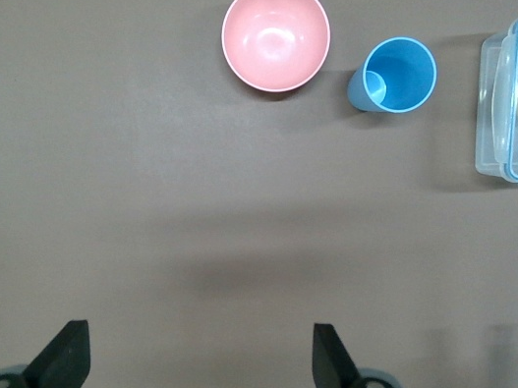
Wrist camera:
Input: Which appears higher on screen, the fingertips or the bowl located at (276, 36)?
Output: the bowl located at (276, 36)
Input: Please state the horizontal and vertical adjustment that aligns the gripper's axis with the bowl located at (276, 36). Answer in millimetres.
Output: right by 77 mm, then up by 227 mm
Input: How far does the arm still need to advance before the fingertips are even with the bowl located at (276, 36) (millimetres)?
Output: 369 mm
